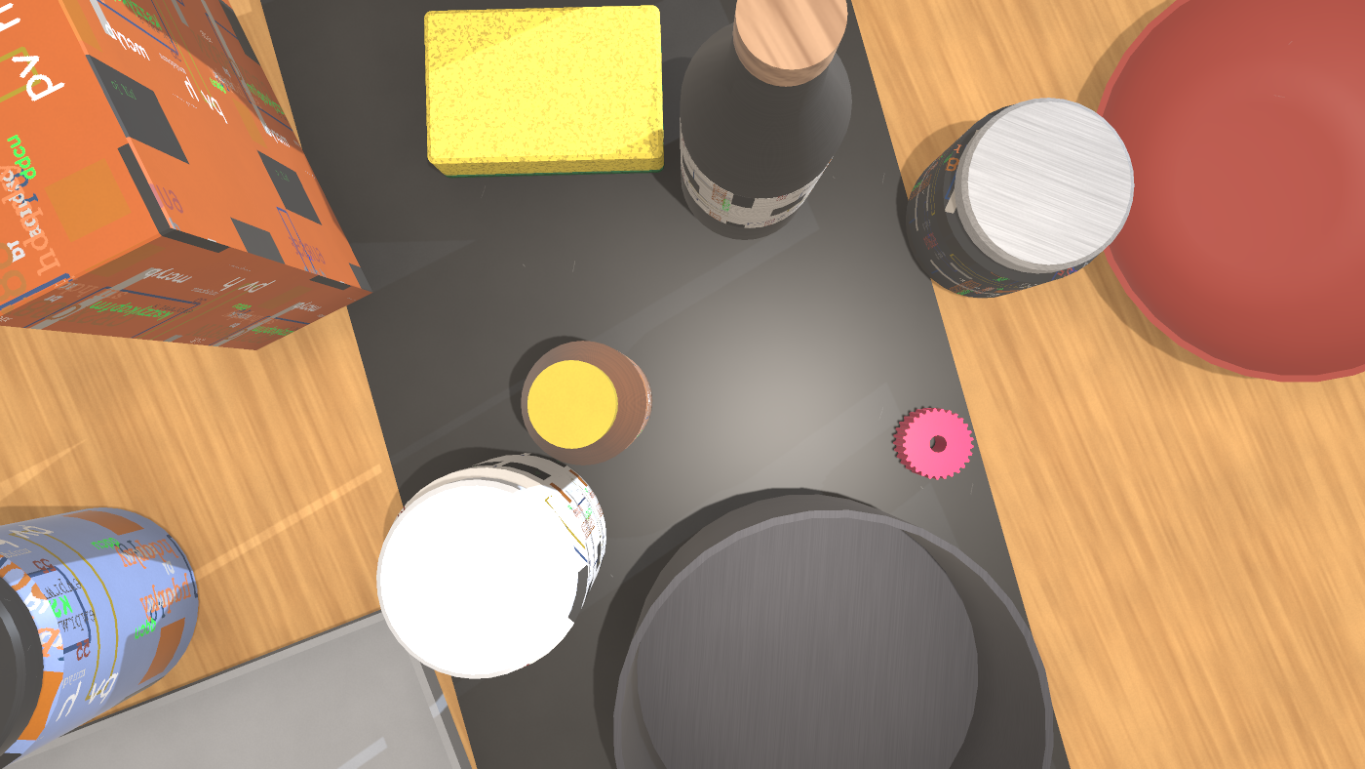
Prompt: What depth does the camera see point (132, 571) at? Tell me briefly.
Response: 482 mm, roughly.

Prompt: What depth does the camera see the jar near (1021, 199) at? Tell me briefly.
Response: 435 mm, roughly.

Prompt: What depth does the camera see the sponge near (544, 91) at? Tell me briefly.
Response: 501 mm, roughly.

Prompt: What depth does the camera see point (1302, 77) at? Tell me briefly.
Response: 534 mm, roughly.

